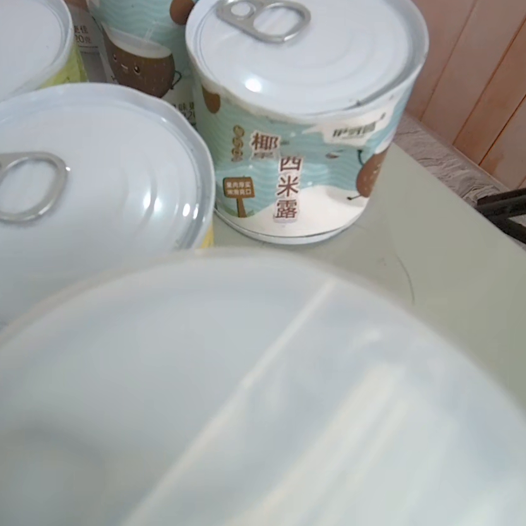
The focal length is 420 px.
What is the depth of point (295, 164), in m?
0.14
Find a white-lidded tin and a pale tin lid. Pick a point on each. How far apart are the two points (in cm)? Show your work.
White-lidded tin: at (62, 189), depth ≈ 10.5 cm
Pale tin lid: at (307, 36), depth ≈ 13.7 cm
Difference in the image plane ≈ 8.5 cm
Depth difference = 13.7 − 10.5 = 3.2 cm
Straight-line distance = √(difference in the image plane² + depth difference²) = √(8.5² + 3.2²) = 9.1 cm
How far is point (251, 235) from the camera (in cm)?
16.9
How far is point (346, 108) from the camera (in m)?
0.12
